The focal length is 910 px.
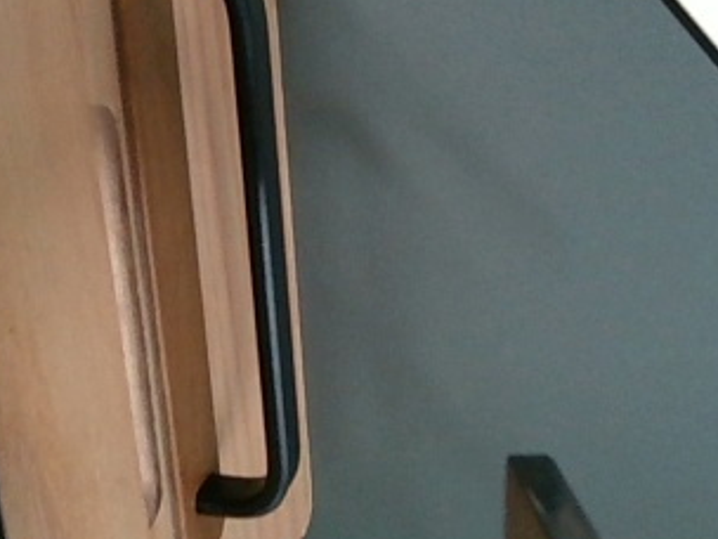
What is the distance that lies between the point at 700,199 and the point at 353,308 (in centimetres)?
14.6

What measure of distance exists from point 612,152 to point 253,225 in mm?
165

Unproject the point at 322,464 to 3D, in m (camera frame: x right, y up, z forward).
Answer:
(-0.018, -0.089, 0.432)

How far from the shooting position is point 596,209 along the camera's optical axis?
1.177ft

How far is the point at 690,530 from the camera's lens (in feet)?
1.313

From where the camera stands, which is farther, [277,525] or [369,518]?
[369,518]

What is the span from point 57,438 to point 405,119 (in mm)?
206

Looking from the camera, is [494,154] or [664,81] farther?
[494,154]

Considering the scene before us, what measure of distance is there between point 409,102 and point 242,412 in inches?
5.37

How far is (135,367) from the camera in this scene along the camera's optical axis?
0.786 feet

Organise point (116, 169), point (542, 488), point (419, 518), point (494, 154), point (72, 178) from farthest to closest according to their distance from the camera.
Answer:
point (419, 518), point (494, 154), point (116, 169), point (72, 178), point (542, 488)

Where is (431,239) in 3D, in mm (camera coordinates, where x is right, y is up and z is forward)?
(29, 13, 379)

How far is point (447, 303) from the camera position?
388 millimetres

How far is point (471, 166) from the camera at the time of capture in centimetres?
36.3

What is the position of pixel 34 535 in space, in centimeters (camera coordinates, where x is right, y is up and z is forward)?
(-6.8, -5.5, 19.2)

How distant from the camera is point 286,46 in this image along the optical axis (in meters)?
0.363

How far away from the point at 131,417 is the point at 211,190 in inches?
3.15

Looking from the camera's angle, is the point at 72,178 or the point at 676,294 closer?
the point at 72,178

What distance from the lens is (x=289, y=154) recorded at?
1.246ft

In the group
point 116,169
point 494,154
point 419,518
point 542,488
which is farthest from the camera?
point 419,518

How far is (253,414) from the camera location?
1.075ft

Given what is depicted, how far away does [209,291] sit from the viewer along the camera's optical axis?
0.944 ft

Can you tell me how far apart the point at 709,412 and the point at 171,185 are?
0.242m
